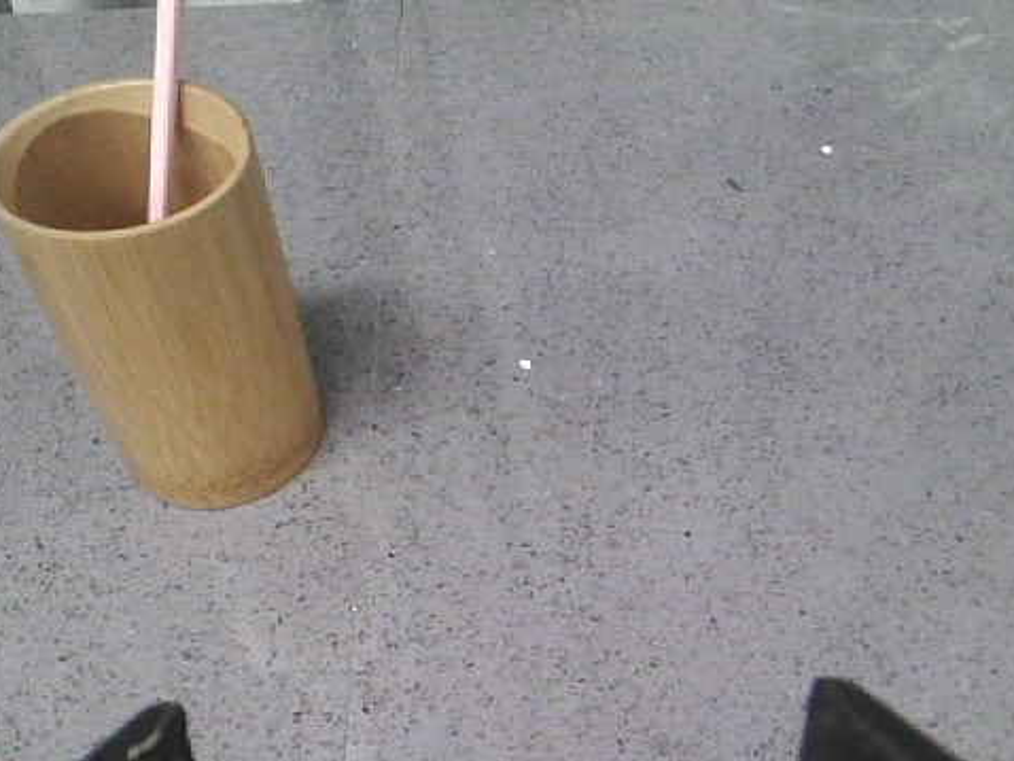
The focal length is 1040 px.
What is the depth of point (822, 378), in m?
0.425
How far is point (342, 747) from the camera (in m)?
0.335
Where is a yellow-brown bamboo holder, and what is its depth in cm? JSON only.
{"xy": [172, 312], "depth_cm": 31.4}
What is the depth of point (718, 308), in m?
0.452
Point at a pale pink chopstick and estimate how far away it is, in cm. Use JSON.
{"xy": [164, 54], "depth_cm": 32.7}
